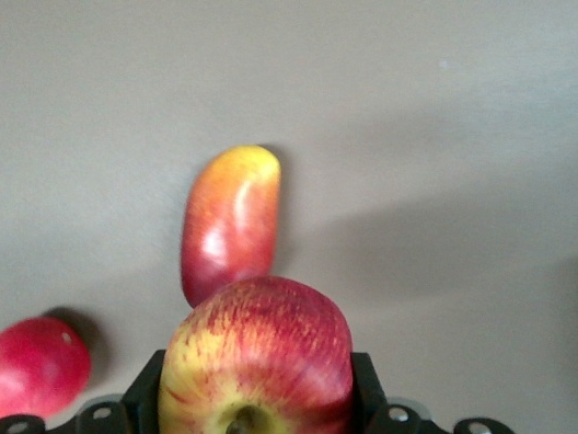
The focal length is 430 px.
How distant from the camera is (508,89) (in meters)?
0.31

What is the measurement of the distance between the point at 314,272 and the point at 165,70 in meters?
0.19

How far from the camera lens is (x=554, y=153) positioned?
1.016 ft

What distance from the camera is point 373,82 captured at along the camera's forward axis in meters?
0.31

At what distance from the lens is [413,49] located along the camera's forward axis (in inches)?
12.07

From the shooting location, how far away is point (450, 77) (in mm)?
307

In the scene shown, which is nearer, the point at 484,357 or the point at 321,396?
the point at 321,396

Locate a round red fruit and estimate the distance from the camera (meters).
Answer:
(25, 367), 0.284 meters

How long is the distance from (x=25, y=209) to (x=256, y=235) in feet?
0.64

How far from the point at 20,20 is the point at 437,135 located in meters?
0.32

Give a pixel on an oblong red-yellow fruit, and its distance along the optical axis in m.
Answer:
[228, 225], 0.273 m

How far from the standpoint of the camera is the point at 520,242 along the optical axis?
31.8cm

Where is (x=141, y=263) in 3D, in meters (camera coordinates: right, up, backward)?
(-0.116, -0.037, -0.334)

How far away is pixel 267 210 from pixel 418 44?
0.16m

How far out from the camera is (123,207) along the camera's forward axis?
330 mm

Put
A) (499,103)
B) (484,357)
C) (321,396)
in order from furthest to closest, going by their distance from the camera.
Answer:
(484,357), (499,103), (321,396)

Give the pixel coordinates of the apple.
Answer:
[255, 378]

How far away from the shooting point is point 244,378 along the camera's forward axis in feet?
0.41

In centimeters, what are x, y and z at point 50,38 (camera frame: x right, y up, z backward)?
(-17.9, 13.4, -31.8)
